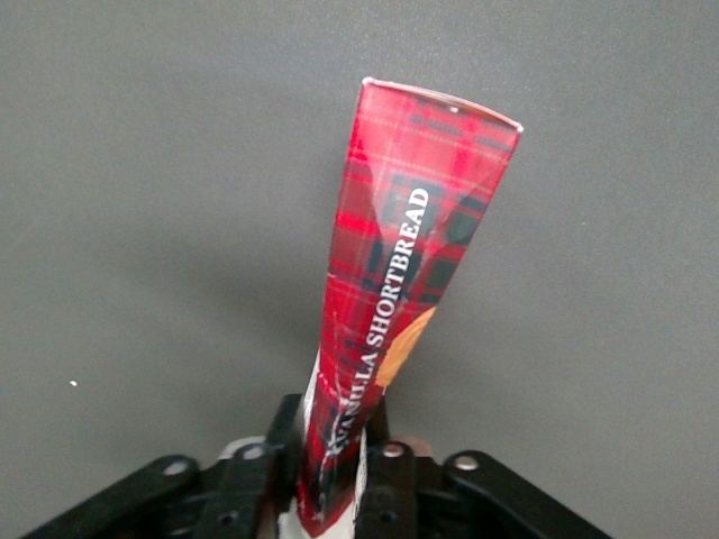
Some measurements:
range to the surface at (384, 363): 12.2 centimetres
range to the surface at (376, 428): 13.2 centimetres
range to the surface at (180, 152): 21.3 centimetres
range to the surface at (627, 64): 19.8 centimetres
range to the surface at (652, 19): 19.4 centimetres
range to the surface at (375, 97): 10.9 centimetres
